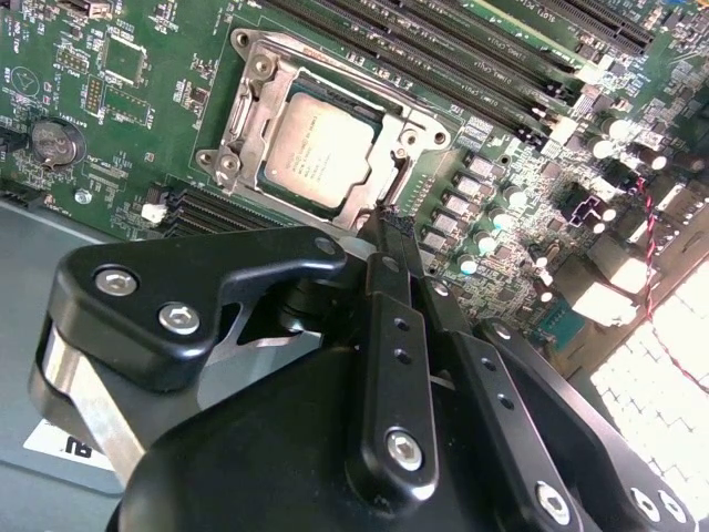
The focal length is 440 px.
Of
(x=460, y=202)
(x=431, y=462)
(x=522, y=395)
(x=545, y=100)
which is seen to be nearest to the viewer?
(x=431, y=462)

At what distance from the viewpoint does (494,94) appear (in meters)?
0.18

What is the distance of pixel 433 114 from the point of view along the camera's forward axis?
0.19m

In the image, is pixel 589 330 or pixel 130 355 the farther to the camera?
pixel 589 330

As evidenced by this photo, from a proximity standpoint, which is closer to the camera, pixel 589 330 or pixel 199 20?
pixel 199 20

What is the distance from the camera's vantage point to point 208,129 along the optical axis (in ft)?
0.66

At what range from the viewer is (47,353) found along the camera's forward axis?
0.250 feet

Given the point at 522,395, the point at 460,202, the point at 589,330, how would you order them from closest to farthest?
the point at 522,395 → the point at 460,202 → the point at 589,330

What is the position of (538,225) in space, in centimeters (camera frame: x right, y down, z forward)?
(9.2, -1.9, 21.6)

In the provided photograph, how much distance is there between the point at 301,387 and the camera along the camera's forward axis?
0.08m

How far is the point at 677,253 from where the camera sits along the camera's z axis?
0.19 m

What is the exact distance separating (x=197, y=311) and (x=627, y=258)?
191 mm

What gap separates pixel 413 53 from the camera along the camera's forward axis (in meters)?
0.18

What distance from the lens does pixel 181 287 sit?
79mm

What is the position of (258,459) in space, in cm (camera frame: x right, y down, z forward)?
(-1.3, 2.7, 6.0)

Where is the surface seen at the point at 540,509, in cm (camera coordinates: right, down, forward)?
(2.7, 3.5, 6.3)

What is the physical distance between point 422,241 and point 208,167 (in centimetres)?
10.9

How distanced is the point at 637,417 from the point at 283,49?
0.21 m

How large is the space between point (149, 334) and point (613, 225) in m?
0.22

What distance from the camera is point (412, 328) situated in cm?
9.4

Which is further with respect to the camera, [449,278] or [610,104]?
[449,278]

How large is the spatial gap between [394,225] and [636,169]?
0.417ft

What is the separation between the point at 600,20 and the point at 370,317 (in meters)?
0.16
